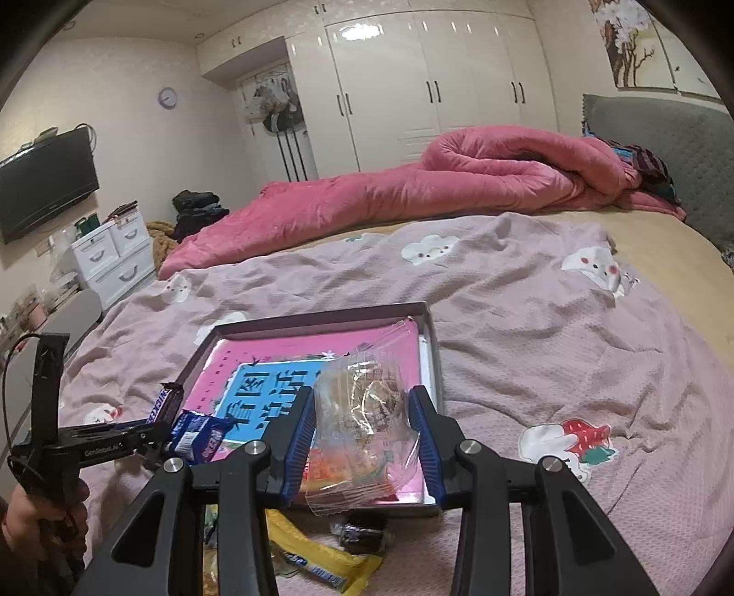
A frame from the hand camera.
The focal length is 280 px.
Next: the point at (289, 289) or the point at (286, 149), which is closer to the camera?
The point at (289, 289) is in front.
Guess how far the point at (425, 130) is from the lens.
I'd say 202.8 centimeters.
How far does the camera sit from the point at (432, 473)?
Estimated at 7.3 centimeters.
